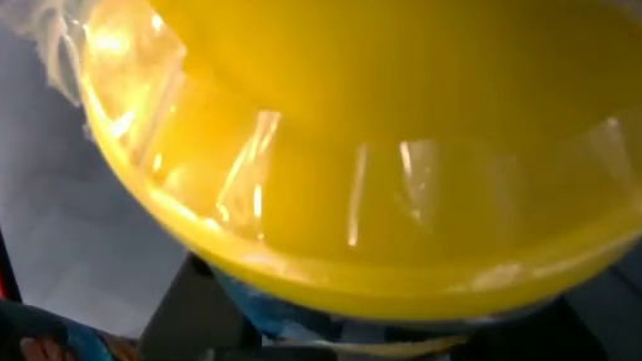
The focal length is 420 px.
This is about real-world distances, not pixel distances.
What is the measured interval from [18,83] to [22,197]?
0.118 meters

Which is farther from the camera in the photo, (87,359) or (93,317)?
(93,317)

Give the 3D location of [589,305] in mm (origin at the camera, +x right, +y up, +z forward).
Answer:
(143, -67, 228)

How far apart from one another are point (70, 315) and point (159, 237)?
6.4cm

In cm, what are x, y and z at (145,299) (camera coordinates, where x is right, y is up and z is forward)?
(-10.1, -6.9, 24.0)

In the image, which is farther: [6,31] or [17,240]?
[6,31]

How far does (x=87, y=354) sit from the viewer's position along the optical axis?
0.550ft

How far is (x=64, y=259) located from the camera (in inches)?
10.02

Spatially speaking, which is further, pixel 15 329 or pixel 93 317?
pixel 93 317

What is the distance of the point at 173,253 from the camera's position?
0.831ft

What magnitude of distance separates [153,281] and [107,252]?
3.8 centimetres

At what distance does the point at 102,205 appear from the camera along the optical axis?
0.273m

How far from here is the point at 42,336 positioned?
153mm

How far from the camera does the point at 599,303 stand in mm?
228

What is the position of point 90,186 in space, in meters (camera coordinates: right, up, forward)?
(-0.157, -0.004, 0.281)

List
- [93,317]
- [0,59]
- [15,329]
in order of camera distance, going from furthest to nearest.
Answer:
[0,59]
[93,317]
[15,329]

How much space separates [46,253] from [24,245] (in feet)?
0.057

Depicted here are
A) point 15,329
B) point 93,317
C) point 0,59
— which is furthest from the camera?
point 0,59

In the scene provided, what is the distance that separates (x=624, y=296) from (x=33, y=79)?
440 millimetres

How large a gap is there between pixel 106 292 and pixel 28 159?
12.8 centimetres

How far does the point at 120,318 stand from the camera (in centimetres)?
23.5

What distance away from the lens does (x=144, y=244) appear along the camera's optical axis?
0.257 m

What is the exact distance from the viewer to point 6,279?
10.00 inches
